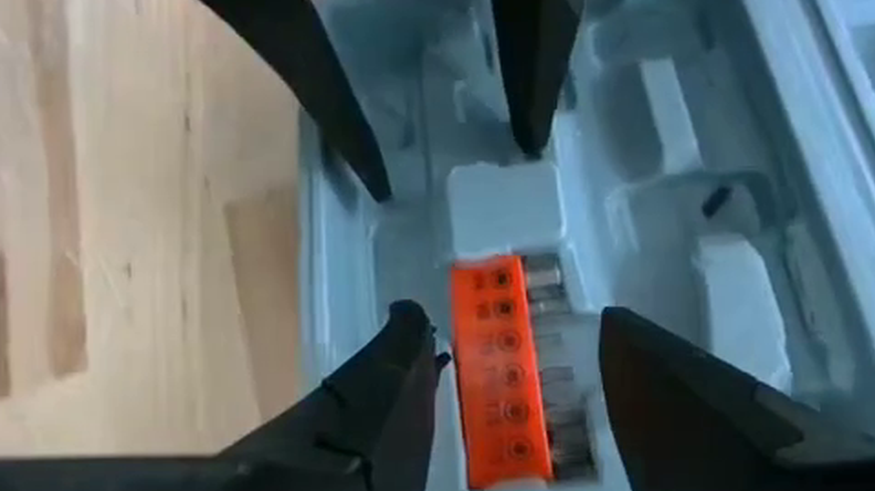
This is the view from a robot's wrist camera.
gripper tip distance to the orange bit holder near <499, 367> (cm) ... 1.7
